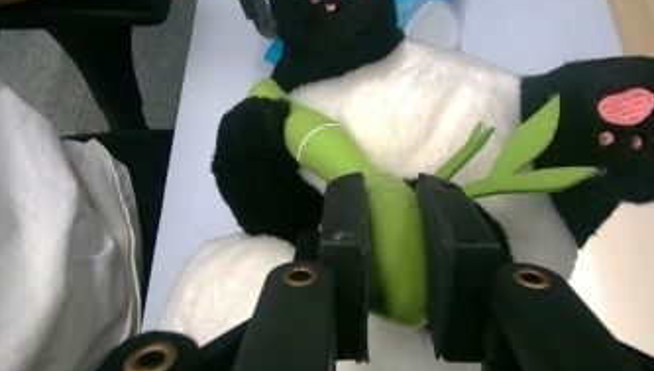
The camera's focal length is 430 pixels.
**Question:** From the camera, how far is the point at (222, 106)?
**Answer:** 44.8 centimetres.

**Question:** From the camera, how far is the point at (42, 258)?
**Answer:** 39.8 centimetres.

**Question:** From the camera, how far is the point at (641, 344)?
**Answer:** 36.4 centimetres.

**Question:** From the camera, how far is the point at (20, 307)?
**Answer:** 38.1 centimetres.

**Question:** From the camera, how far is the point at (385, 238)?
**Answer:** 9.0 centimetres.

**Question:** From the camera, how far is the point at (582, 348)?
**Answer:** 5.3 centimetres.

